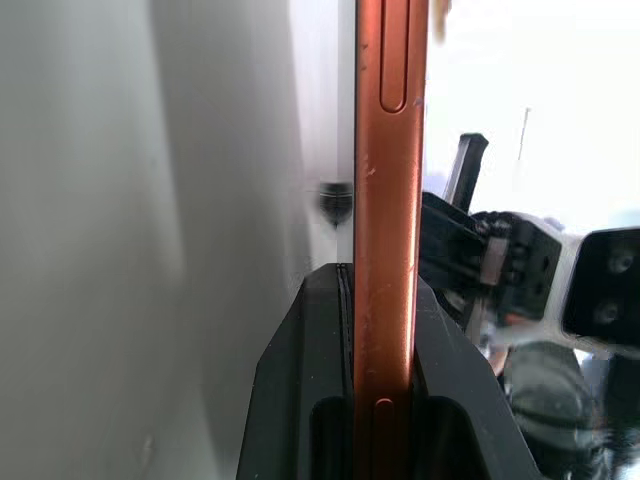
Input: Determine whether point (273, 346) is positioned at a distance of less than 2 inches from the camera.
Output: no
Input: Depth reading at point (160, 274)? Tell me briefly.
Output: 3.3 inches.
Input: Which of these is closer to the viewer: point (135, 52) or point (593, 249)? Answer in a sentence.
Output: Point (135, 52) is nearer the lens.
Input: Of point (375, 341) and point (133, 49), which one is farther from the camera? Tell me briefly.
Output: Probably point (133, 49).
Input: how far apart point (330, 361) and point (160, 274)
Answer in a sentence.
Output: That's roughly 1.7 inches.
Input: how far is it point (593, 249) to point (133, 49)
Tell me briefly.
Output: Roughly 6.6 inches in a straight line.
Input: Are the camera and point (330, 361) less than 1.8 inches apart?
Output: no
